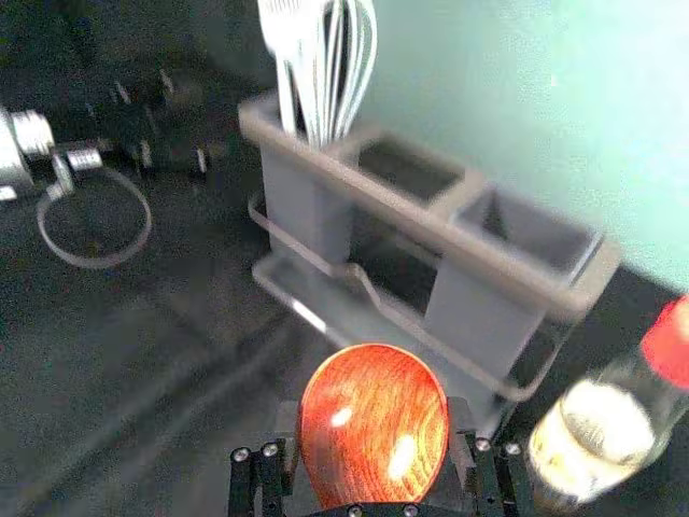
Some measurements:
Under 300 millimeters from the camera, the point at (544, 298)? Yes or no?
Yes.
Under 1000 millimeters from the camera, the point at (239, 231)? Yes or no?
Yes.
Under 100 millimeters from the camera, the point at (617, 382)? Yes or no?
No.
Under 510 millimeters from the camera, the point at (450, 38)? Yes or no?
No.
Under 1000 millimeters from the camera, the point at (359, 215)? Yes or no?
Yes.
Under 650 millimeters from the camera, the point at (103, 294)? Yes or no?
Yes.
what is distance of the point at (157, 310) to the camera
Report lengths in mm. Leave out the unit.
363
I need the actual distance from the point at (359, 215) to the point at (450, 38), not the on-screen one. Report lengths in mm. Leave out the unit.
467
